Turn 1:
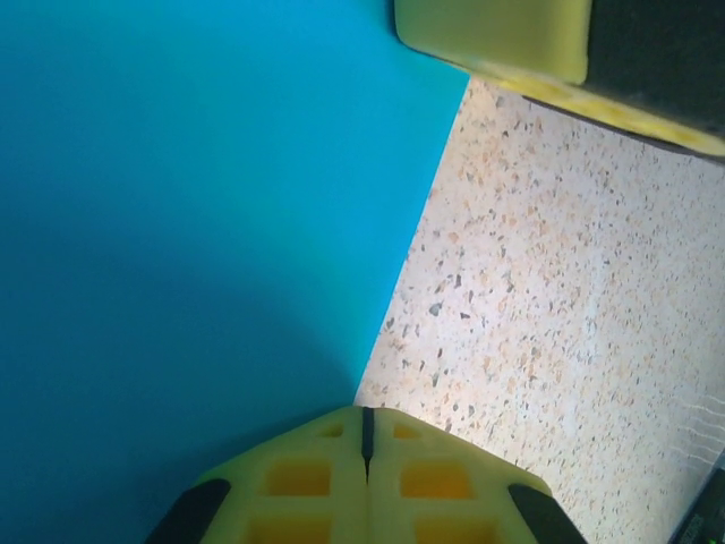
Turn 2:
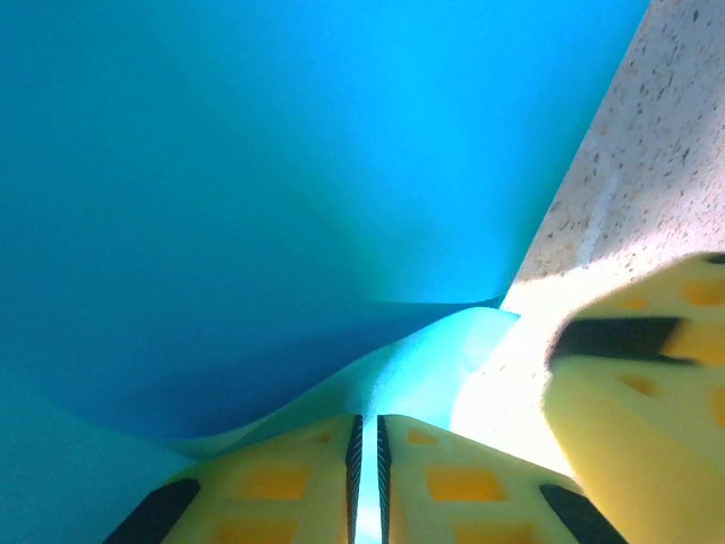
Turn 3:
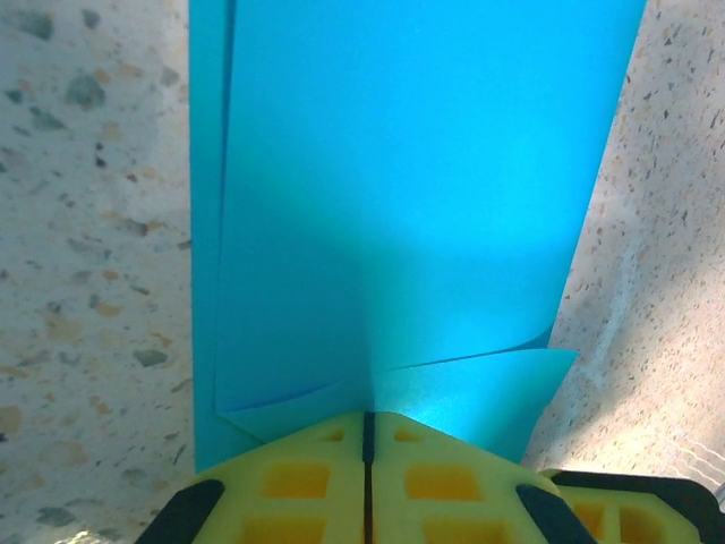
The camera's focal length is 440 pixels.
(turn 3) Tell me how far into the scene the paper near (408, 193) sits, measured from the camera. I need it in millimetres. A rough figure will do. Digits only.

80

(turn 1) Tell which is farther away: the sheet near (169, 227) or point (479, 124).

point (479, 124)

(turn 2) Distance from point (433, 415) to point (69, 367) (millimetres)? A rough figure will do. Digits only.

83

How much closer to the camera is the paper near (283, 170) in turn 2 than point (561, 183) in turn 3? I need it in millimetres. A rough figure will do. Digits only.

53

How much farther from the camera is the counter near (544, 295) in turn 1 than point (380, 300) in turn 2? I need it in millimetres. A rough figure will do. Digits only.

65

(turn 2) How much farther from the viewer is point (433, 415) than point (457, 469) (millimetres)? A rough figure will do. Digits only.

42

